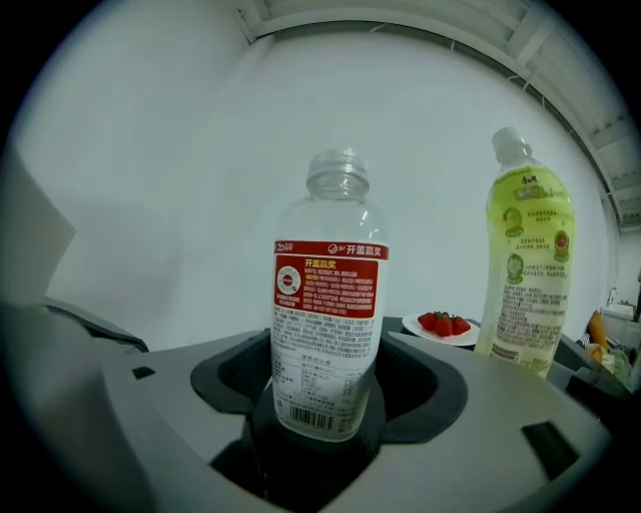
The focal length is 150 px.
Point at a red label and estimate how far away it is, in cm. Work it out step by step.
Pixel: (312, 282)
Edges: (276, 276), (376, 282)
Span in the image = √((376 − 276)² + (282 − 276)²) = 100 px
True span ≈ 5.4 cm
Distance from the camera = focal length × true span / span in the image = 150 × 5.4 / 100 = 8.1 cm
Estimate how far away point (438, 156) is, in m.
0.350
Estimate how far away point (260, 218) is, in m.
0.419
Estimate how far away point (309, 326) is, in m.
0.076
